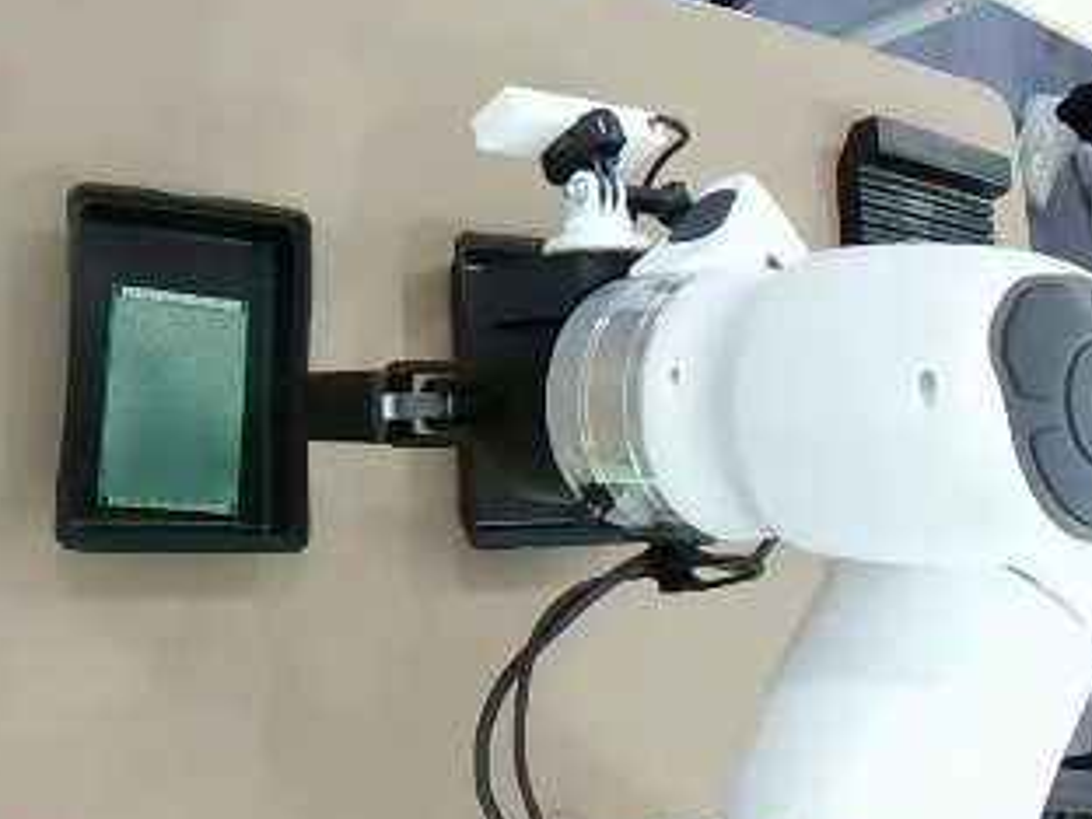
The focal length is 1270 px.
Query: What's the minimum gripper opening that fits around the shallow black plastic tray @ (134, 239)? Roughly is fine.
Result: 13 cm
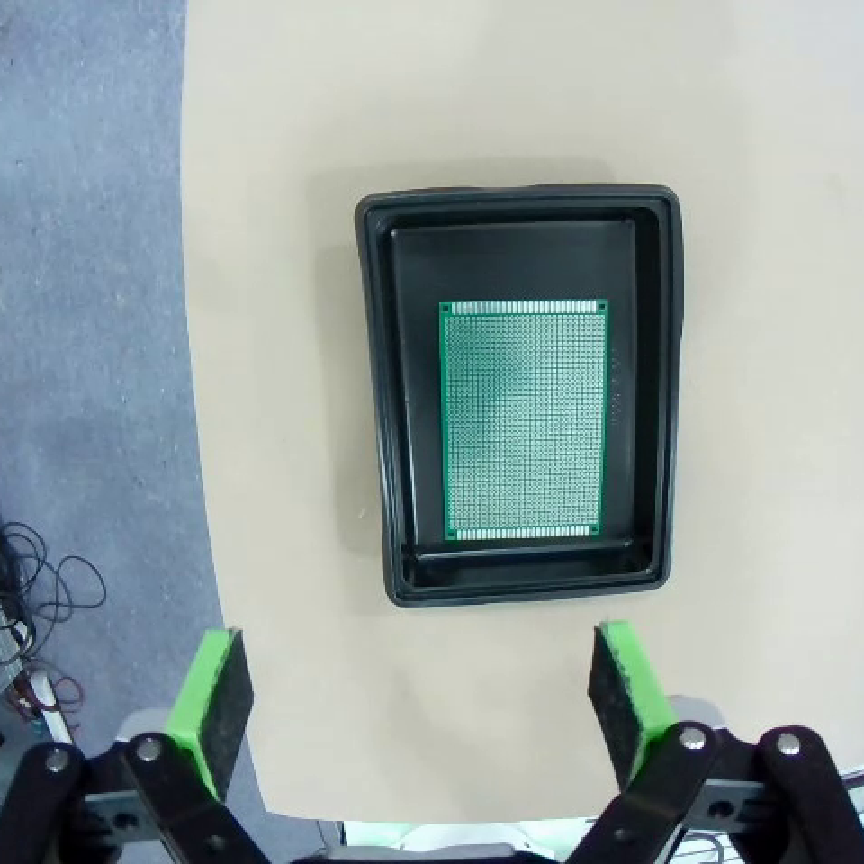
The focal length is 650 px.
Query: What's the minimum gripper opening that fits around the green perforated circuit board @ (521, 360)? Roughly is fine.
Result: 8 cm
